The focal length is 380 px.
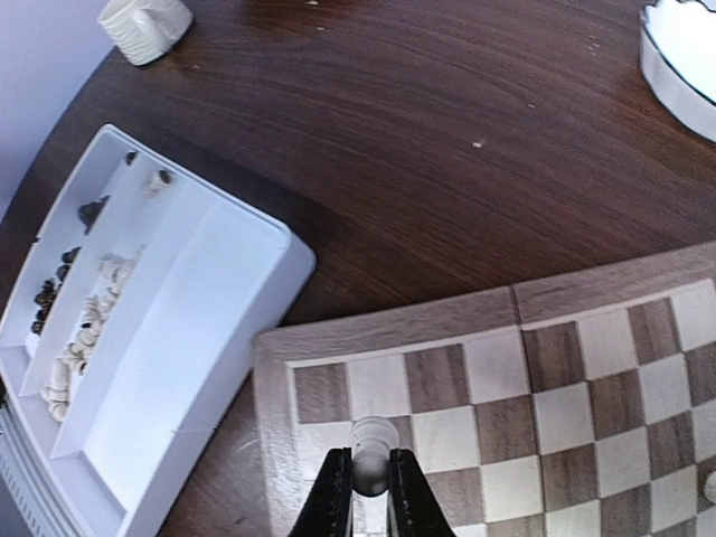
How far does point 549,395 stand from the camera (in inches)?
6.22

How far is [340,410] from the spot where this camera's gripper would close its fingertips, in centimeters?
9.2

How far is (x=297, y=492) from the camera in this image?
0.570 ft

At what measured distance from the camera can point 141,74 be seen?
380mm

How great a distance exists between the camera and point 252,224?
0.829 feet

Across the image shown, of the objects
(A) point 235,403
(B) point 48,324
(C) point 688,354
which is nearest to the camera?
(C) point 688,354

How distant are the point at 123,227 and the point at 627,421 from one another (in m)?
0.385

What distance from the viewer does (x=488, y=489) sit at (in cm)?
15.2

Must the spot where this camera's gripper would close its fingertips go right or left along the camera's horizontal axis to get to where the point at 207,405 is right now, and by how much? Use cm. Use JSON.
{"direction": "left", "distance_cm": 9.3}

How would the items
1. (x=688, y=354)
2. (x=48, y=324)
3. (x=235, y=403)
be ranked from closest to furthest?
(x=688, y=354)
(x=235, y=403)
(x=48, y=324)

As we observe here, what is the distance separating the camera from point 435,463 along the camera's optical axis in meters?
0.162

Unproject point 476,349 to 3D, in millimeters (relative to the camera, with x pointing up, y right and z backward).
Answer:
(-40, 54, -174)

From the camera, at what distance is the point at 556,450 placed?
5.87 inches

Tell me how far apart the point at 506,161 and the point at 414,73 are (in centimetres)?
10.5

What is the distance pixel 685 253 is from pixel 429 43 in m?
0.244

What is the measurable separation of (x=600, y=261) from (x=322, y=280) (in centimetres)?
16.9

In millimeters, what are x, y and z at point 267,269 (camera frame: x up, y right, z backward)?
(-2, -50, -196)

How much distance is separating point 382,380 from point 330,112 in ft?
0.652

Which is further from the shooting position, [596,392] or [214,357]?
[214,357]

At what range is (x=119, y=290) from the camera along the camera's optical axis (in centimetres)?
25.8

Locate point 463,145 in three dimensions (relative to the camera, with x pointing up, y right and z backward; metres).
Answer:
(0.079, 0.066, -0.236)

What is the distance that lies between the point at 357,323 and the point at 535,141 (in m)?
0.165

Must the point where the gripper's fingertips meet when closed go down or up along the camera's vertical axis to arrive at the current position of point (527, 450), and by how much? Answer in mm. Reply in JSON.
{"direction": "down", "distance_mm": 32}

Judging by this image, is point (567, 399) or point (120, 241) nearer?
point (567, 399)

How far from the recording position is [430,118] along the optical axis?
24.9 centimetres

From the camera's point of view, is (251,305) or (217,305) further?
(217,305)

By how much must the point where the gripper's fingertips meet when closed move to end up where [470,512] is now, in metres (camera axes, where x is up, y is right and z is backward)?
(-0.064, 0.049, -0.058)
